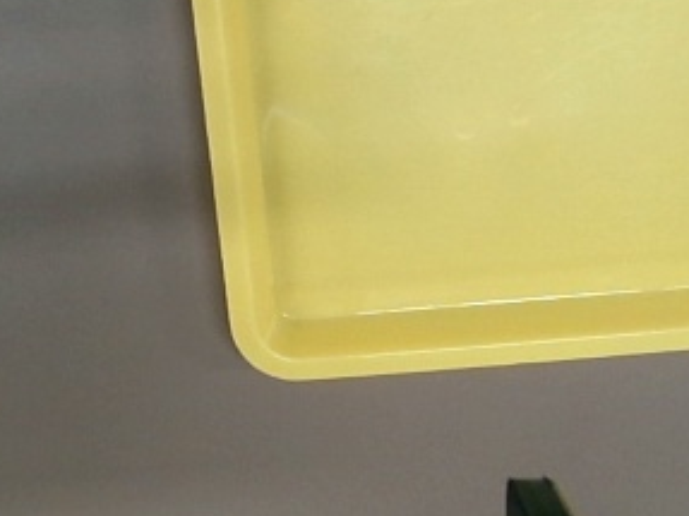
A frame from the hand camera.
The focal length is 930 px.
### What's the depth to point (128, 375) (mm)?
Around 552 mm.

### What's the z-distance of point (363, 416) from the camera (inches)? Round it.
It's roughly 22 in from the lens.

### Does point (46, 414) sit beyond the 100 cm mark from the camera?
No.

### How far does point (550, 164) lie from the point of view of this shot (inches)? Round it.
It's roughly 20 in from the lens.

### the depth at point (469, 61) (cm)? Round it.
It's 49 cm away.

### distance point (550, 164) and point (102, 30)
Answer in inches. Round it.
Around 10 in, point to point.

